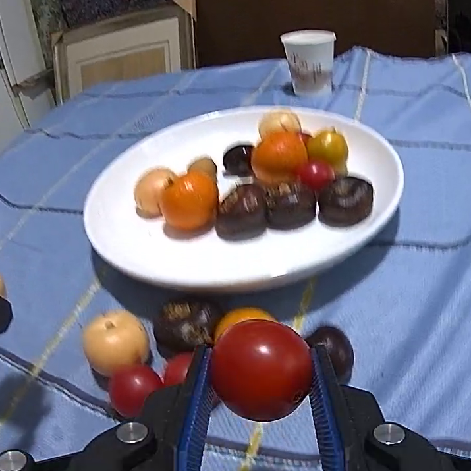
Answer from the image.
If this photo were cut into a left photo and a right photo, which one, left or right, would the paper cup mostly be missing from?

left

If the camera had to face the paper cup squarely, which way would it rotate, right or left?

right

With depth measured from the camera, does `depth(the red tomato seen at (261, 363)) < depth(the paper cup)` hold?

yes

